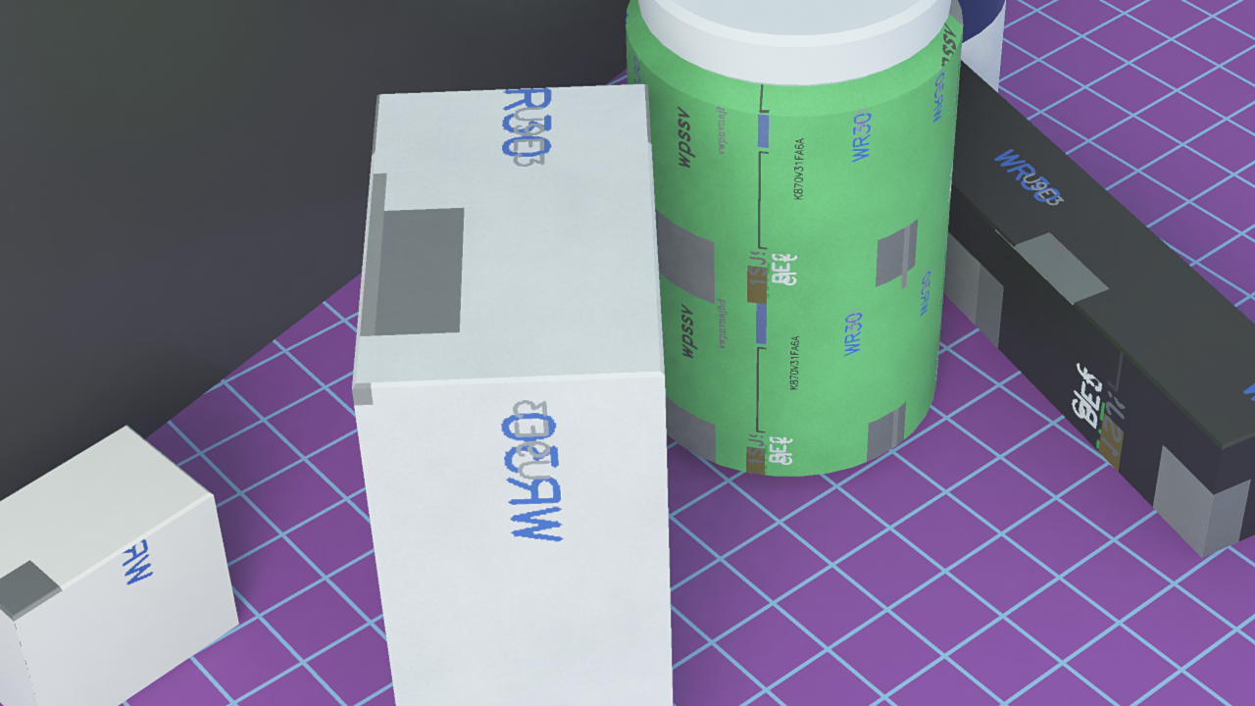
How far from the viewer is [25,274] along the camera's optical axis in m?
0.640

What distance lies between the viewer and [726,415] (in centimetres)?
67.1

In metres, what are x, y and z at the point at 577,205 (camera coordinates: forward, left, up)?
(0.533, 0.011, 0.032)

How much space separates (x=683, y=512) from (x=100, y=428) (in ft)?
0.546

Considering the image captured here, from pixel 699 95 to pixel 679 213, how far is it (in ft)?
0.132

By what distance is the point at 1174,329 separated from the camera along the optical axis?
2.191 feet

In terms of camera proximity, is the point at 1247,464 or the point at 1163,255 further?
the point at 1163,255

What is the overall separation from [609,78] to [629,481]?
0.345 meters

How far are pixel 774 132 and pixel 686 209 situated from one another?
4.0 centimetres

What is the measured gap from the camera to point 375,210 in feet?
1.752

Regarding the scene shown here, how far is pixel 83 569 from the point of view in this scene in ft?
1.970

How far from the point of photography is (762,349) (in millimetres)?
651

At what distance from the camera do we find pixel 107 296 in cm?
67.0

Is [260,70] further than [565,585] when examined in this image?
Yes

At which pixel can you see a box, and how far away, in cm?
(516,398), 49.5 cm

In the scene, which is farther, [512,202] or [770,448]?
[770,448]

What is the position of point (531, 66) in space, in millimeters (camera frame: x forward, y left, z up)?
(794, 31, 93)

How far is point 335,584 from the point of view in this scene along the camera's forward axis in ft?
2.175
